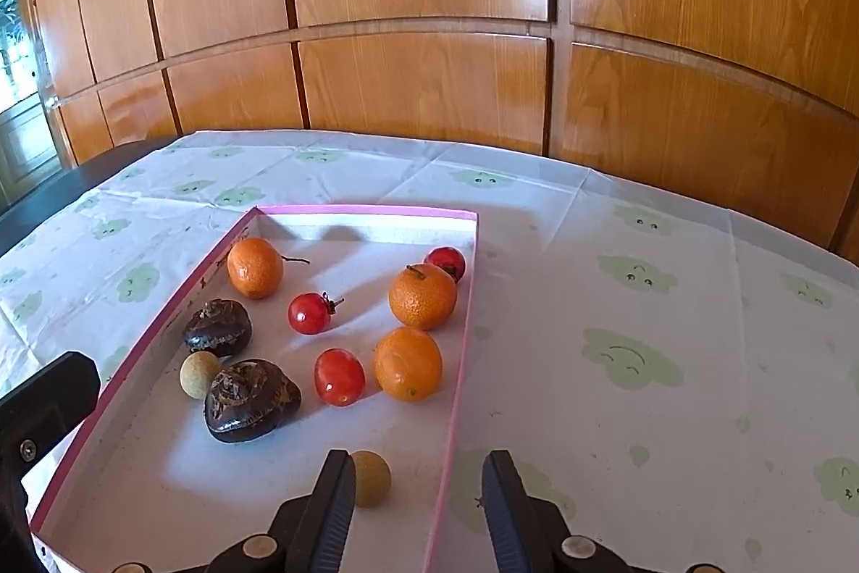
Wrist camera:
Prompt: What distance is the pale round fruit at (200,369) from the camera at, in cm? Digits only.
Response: 22.1

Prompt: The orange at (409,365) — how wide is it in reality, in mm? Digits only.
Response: 33

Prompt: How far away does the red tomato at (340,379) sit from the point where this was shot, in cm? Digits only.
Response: 21.7

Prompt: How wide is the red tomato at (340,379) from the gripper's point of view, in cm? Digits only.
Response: 2.6

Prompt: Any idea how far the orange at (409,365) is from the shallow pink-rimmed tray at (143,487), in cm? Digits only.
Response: 15.5

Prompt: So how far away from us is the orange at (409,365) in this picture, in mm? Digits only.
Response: 214

